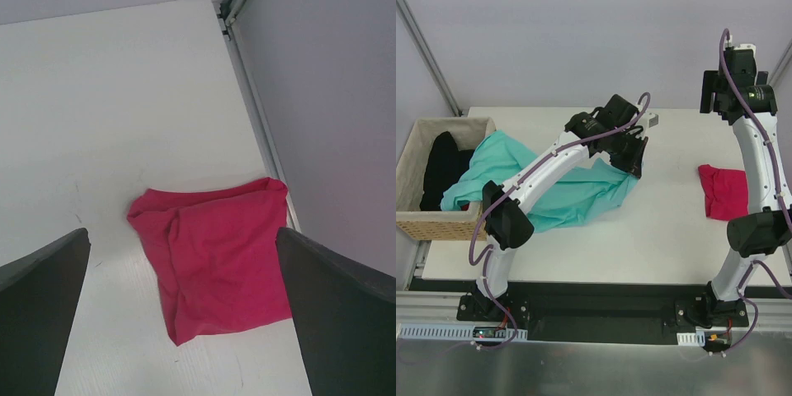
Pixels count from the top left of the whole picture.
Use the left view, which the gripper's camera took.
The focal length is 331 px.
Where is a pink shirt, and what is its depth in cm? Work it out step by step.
Position in the image: (218, 261)
Endpoints: (206, 191), (220, 333)
Size in the image = √((220 - 206)² + (333 - 191)²) = 143 px
Physical size ≈ 19.8 cm
Depth = focal length × physical size / size in the image = 331 × 19.8 / 143 = 45.8 cm
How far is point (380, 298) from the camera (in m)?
0.07
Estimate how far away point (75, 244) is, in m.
0.13
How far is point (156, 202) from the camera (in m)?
0.46
